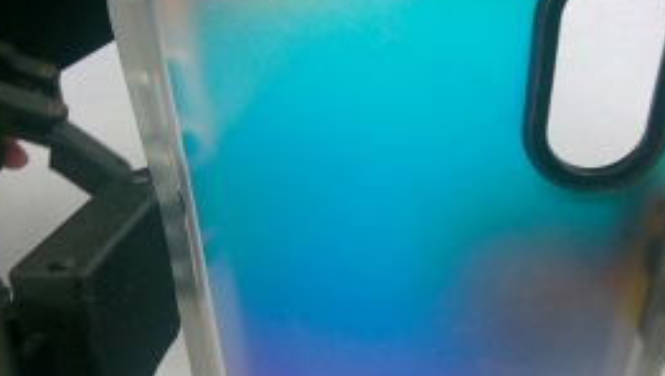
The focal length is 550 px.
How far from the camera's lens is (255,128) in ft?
0.250

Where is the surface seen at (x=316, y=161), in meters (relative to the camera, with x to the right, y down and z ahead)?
(-0.002, -0.004, 0.077)

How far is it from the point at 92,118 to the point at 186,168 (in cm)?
38.9

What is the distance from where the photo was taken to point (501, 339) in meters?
0.086

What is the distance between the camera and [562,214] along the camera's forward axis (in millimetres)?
76

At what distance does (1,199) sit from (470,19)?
1.359 ft

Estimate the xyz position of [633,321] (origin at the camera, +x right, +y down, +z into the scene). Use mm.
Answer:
(46, 20, 81)

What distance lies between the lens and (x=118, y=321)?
0.073 m

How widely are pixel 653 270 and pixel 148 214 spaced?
0.074 meters

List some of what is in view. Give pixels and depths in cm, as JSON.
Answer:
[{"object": "frosted phone case", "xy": [394, 217], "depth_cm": 8.0}]

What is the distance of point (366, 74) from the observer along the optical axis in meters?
0.071

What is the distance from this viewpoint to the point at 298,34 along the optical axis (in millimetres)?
70

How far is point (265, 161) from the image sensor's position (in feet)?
0.257

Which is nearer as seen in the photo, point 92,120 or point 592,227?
point 592,227

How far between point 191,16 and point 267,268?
0.125 ft

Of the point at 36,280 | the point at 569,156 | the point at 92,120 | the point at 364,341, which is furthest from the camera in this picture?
the point at 92,120

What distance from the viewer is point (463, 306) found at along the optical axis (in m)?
0.085
